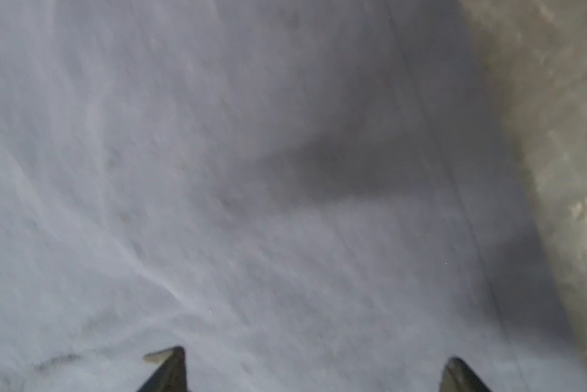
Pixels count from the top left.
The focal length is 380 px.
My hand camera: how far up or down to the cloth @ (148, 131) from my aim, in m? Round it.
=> Moving 0.03 m up aligns it.
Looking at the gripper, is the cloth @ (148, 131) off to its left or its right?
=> The cloth @ (148, 131)? left.
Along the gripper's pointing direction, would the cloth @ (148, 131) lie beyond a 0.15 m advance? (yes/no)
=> No.
